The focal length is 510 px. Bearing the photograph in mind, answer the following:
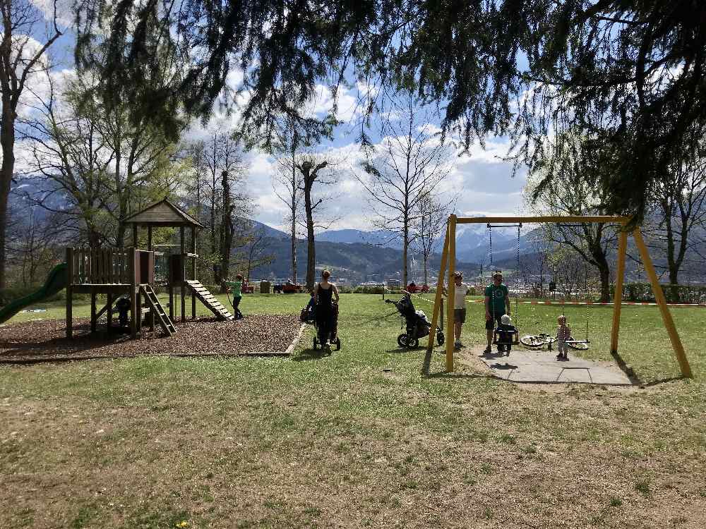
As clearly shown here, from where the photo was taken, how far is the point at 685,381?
746 centimetres

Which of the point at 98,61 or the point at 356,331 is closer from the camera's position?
the point at 98,61

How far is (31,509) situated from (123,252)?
10113mm

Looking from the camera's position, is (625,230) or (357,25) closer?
(357,25)

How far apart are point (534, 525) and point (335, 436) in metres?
2.20

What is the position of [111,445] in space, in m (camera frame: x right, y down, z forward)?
(-2.34, 1.75, 4.93)

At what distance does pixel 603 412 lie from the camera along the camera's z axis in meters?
5.93

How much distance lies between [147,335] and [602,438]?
1114 centimetres

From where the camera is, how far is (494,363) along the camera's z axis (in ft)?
29.6

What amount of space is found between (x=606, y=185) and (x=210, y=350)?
8420 mm

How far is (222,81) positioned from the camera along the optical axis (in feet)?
13.2

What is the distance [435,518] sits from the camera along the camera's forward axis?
350 centimetres

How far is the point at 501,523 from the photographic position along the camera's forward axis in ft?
11.3

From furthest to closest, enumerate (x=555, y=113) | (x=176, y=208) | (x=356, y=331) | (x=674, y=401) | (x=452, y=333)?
1. (x=176, y=208)
2. (x=356, y=331)
3. (x=452, y=333)
4. (x=674, y=401)
5. (x=555, y=113)

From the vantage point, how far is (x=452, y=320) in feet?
28.2

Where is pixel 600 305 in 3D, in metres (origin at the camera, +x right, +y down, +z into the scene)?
(12.37, 2.07, 25.50)

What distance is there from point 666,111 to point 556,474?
120 inches

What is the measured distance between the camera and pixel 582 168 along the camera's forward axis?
4305 mm

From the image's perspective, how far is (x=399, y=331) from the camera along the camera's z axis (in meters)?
13.7

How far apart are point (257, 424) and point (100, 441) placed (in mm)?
1536

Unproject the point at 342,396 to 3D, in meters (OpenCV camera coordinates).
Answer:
(-0.14, 1.72, 6.63)

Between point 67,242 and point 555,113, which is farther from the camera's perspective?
point 67,242

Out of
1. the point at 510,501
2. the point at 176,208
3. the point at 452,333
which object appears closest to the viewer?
the point at 510,501
